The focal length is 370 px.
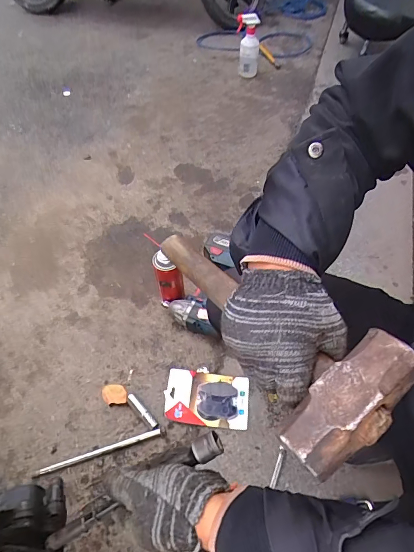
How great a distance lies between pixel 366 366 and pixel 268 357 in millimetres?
72

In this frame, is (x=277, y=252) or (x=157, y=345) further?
(x=157, y=345)

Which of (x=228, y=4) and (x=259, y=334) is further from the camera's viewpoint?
(x=228, y=4)

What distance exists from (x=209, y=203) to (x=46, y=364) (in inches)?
24.23

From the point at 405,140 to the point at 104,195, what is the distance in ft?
2.90

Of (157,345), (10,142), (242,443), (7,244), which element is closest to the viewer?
(242,443)

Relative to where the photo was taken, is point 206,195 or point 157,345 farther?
point 206,195

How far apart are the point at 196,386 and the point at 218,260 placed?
0.965ft

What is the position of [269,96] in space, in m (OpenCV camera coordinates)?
(0.239, -0.688, 1.405)

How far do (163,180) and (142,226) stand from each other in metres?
0.20

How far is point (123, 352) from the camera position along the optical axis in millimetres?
805

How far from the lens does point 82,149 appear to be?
1157 millimetres

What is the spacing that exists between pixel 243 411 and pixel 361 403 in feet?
1.68

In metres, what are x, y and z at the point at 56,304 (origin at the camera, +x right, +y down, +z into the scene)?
(-0.361, 0.068, 0.880)

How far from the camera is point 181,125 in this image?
1298 mm

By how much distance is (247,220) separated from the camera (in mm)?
420

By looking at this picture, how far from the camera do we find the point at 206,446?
1.145 ft

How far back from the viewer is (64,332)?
832 mm

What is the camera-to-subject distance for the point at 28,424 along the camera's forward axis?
2.361 feet

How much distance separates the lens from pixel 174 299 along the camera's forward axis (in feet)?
2.73

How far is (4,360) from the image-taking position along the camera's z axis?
2.618 ft

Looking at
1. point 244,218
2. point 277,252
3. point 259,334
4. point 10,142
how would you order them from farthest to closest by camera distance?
1. point 10,142
2. point 244,218
3. point 277,252
4. point 259,334

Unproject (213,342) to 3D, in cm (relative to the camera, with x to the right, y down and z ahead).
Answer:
(1.4, 14.9, 82.1)
